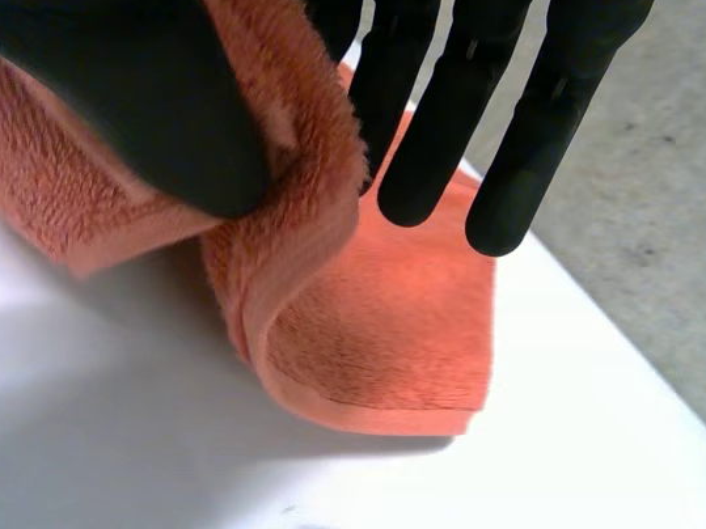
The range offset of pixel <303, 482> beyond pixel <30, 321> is 2.2cm.
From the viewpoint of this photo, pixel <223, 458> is 15.1cm away.
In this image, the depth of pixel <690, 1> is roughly 51.4cm.
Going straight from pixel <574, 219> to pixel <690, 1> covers 24.3cm.
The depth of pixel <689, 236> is 53.4cm.
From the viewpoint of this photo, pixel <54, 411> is 12.9cm away.
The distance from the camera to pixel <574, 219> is 59.3cm.
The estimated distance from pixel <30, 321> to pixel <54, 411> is 2.8cm.
